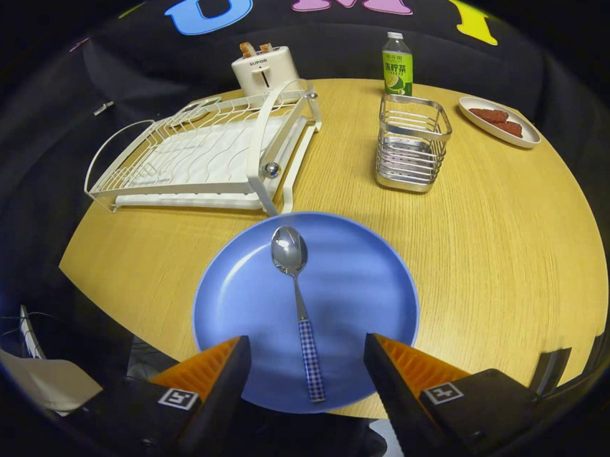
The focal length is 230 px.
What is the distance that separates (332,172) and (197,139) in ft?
1.079

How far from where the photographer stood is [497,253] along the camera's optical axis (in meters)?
0.180

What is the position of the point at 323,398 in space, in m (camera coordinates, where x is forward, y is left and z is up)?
(0.131, -0.014, -0.145)

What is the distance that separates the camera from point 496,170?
9.74 inches

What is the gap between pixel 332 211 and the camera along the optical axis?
25.6 cm

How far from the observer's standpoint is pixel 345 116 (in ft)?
1.282

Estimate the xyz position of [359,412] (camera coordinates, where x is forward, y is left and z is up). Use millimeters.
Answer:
(127, -44, -167)

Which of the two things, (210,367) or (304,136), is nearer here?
(210,367)

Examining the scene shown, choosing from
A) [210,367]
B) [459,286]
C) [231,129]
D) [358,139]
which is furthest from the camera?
[231,129]

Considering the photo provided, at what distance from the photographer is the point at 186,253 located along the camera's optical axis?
0.266 m

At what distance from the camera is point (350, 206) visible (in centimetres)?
25.4

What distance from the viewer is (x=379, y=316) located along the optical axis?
6.78 inches

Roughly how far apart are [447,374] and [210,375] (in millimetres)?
112

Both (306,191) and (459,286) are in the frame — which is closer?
(459,286)

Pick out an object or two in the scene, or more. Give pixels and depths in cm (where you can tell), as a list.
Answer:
- blue plate (358, 280): 19.7 cm
- spoon (297, 295): 20.1 cm
- wire basket (412, 142)
- round wooden table (489, 223): 20.2 cm
- snack dish (498, 120)
- toaster (265, 68)

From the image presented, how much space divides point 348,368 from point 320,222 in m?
0.152

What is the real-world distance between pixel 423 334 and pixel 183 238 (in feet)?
0.979

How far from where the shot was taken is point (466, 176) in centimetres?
25.0
